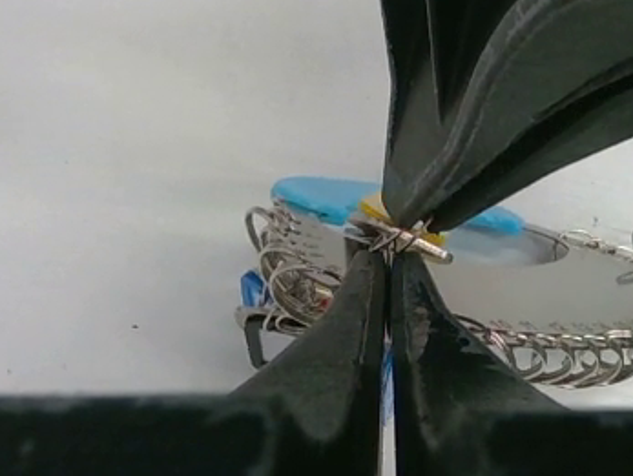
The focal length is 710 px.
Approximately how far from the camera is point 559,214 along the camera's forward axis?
29.1 cm

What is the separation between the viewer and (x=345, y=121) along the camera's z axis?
1.030 feet

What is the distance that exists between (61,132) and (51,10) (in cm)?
7.2

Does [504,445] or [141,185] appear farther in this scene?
[141,185]

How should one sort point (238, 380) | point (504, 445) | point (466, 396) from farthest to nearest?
1. point (238, 380)
2. point (466, 396)
3. point (504, 445)

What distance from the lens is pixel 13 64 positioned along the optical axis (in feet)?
1.08

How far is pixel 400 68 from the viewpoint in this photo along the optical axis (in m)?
0.14

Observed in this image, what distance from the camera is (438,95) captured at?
0.397 ft

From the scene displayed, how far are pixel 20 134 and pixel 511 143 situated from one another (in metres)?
0.26

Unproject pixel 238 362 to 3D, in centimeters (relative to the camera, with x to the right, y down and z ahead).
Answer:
(-2.8, 4.5, 27.0)

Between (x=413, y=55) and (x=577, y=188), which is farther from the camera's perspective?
(x=577, y=188)

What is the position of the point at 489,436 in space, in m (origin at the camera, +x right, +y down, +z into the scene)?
(0.008, 0.009, 0.033)

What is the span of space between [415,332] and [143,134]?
239 mm

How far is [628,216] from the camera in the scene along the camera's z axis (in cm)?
29.1

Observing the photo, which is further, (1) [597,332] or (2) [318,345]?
(1) [597,332]

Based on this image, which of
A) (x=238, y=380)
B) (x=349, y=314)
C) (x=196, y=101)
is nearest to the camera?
(x=349, y=314)

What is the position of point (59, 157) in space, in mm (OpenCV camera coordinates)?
(-107, -34, 309)

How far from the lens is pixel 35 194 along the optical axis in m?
0.30

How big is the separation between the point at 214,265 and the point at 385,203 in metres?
0.15

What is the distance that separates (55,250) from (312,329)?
8.40 inches

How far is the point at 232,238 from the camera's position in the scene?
291 millimetres

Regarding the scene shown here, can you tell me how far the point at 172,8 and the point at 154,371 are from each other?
0.17m

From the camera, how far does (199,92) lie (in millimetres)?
322
